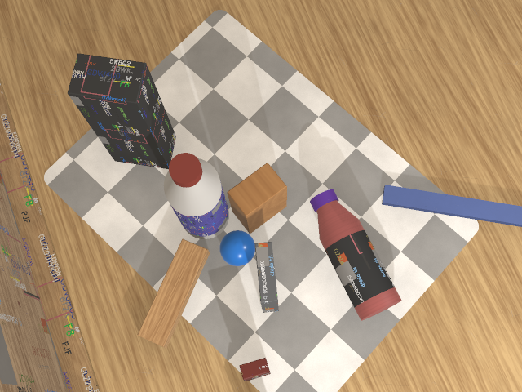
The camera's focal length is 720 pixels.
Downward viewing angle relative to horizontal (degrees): 74°
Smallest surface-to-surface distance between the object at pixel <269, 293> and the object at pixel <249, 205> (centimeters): 3 cm
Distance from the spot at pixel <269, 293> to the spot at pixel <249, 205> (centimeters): 9 cm
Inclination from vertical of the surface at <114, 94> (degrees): 89°
